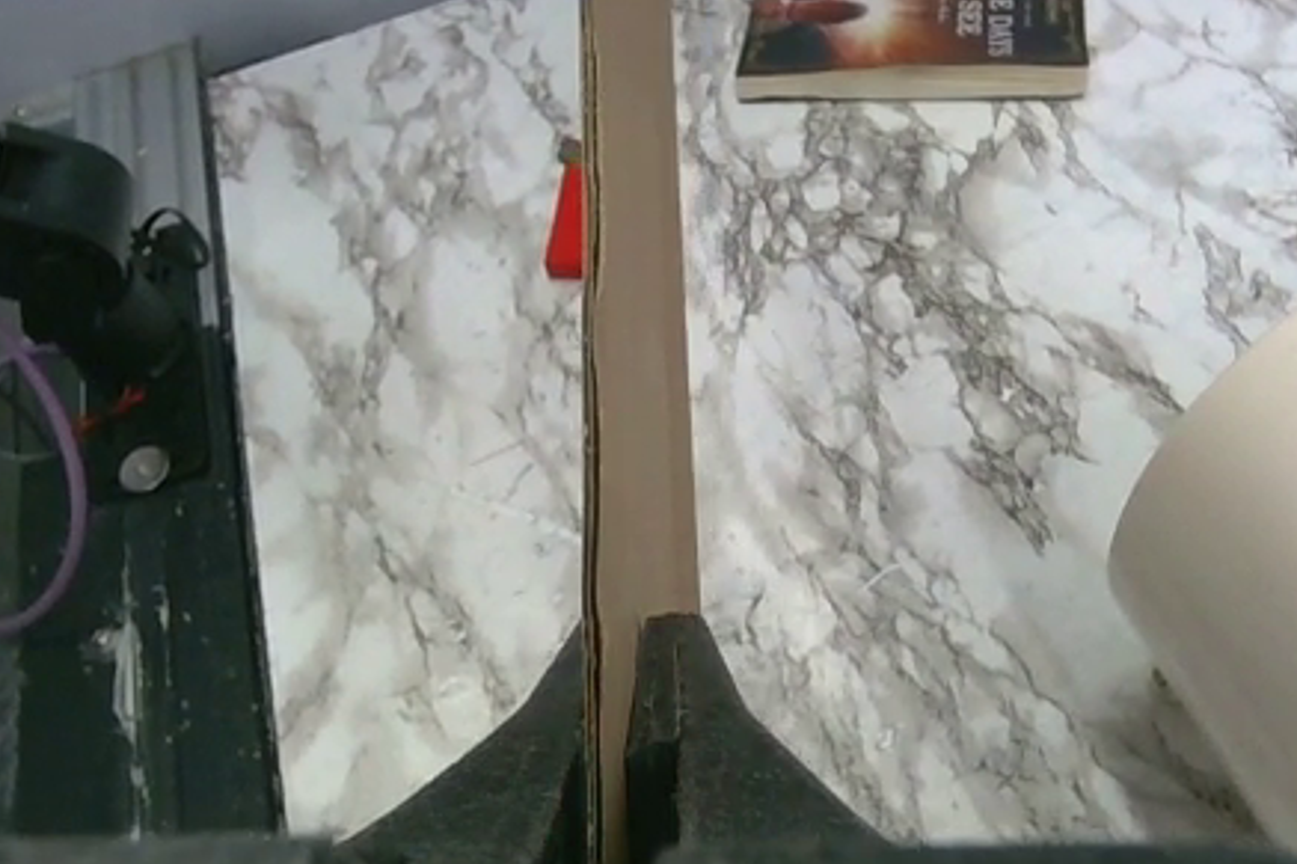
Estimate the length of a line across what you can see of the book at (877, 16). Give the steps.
True span ≈ 20.8 cm
Edge pixels: (748, 18), (1084, 14)
Span in the image = sqrt((1084 - 748)^2 + (18 - 14)^2) = 336 px
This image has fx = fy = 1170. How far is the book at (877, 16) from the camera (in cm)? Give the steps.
Depth = focal length * true span / span in the image = 1170 * 20.8 / 336 = 72.4 cm
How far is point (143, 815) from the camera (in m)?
0.55
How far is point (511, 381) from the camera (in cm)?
65.1
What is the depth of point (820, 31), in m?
0.74
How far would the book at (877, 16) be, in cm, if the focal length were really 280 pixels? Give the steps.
Depth = focal length * true span / span in the image = 280 * 20.8 / 336 = 17.3 cm
